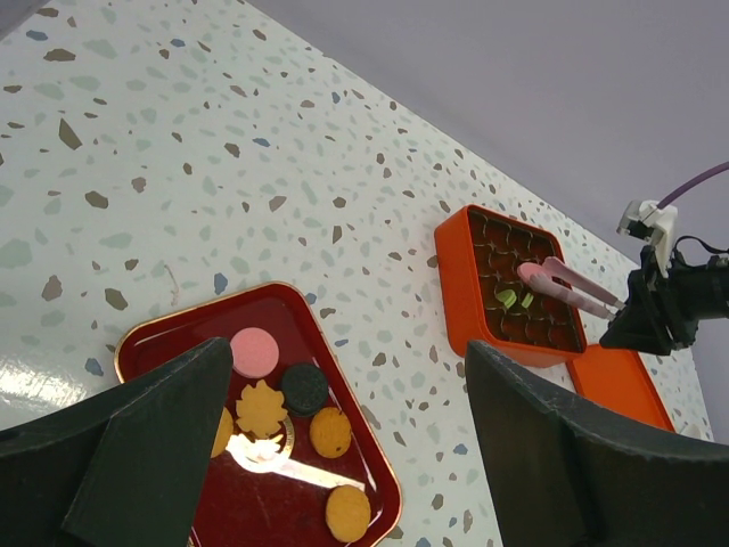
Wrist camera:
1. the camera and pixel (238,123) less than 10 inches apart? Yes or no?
No
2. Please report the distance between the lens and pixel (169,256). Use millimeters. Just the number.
388
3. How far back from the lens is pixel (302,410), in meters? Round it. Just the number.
0.38
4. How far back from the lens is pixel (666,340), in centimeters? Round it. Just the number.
47
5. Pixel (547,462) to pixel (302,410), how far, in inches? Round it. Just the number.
13
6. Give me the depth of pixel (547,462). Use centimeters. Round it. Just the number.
8
